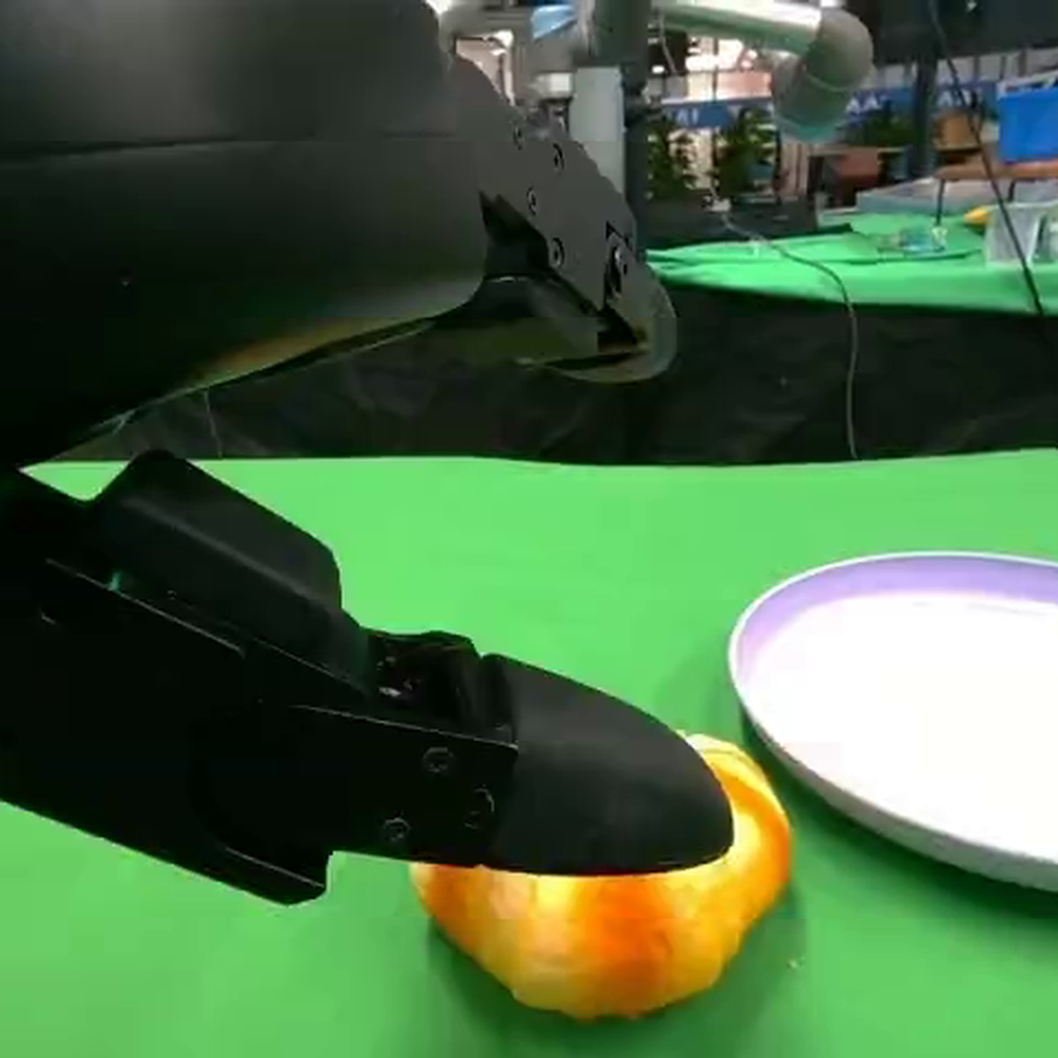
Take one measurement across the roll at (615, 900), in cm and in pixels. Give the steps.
True size ≈ 9.2 cm
Edge pixels: (479, 963), (788, 822)
Apparent size = √((788 - 479)² + (963 - 822)²) = 340 px
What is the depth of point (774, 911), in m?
0.243
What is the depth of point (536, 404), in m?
1.007
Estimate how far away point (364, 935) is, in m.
0.245
